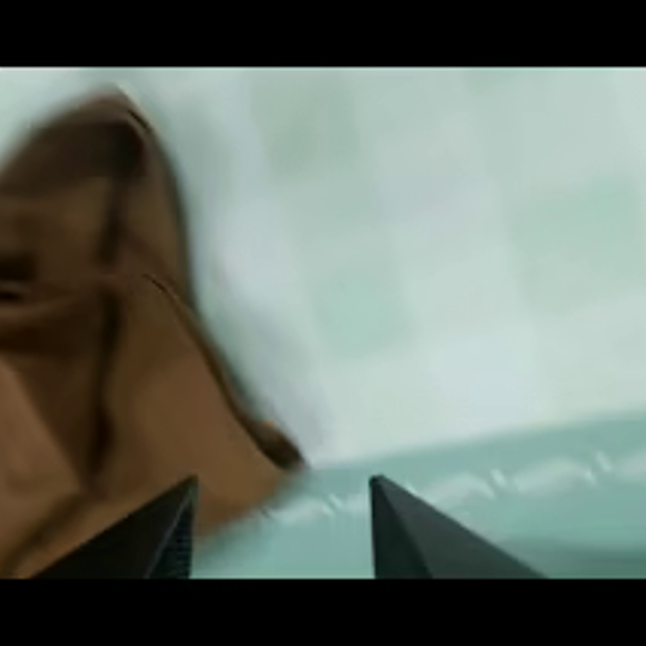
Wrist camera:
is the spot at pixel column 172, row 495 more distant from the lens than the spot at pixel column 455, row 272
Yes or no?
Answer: No
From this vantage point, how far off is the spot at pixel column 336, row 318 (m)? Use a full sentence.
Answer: From where the picture was taken, the spot at pixel column 336, row 318 is about 0.284 m away.
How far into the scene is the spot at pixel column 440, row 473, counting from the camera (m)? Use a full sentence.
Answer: The estimated depth of the spot at pixel column 440, row 473 from the camera is 0.275 m.
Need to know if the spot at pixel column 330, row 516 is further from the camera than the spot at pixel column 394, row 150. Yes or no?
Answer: Yes
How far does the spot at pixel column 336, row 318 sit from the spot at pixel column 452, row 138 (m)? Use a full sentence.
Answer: The distance of the spot at pixel column 452, row 138 from the spot at pixel column 336, row 318 is about 0.081 m.
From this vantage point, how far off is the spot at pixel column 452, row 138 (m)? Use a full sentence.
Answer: The z-distance from the camera to the spot at pixel column 452, row 138 is 0.249 m.
